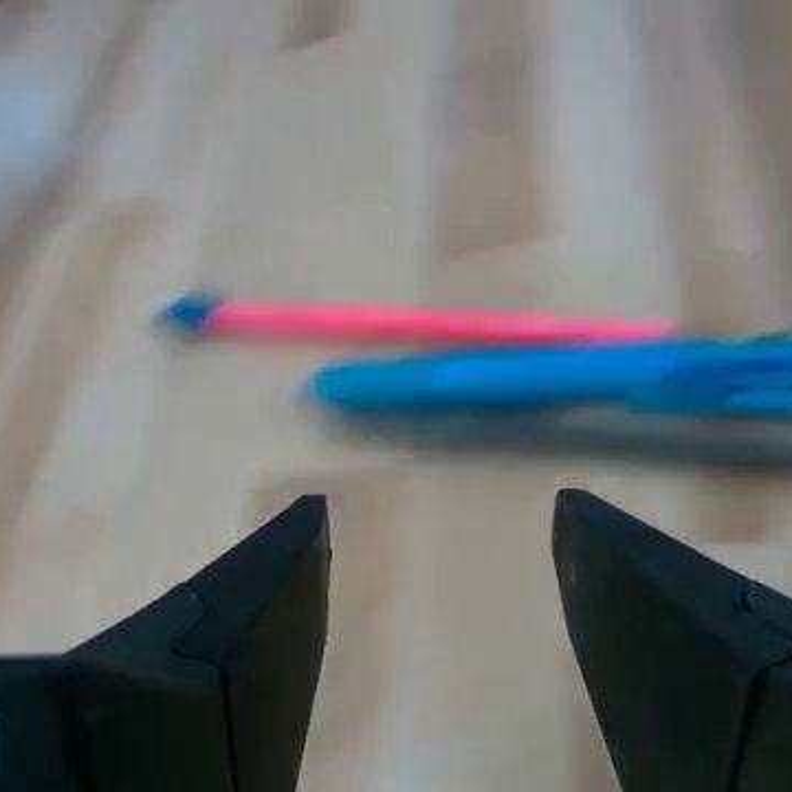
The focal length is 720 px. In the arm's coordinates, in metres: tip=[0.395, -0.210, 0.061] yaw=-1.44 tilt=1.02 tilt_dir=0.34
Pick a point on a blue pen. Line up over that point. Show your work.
Blue pen: at (674, 377)
Spot straight below the gripper: (522, 653)
Offset right in the image ~ 0.045 m
Offset up in the image ~ 0.057 m
Image right, in the arm's axes = (cos(yaw), sin(yaw)) = (cos(-1.44), sin(-1.44)) = (0.130, -0.991)
Image up, in the arm's axes = (-sin(yaw), cos(yaw)) = (0.991, 0.130)
Move = offset right * image right + offset up * image up = 0.045 * (0.130, -0.991) + 0.057 * (0.991, 0.130) = (0.062, -0.037) m
New position = tip + move = (0.395, -0.210) + (0.062, -0.037) = (0.457, -0.247) m
Length of the move = sqrt(0.062**2 + (-0.037)**2) = 0.072 m
Lined up already (within 0.02 m)? 0.072 >= 0.02, so no
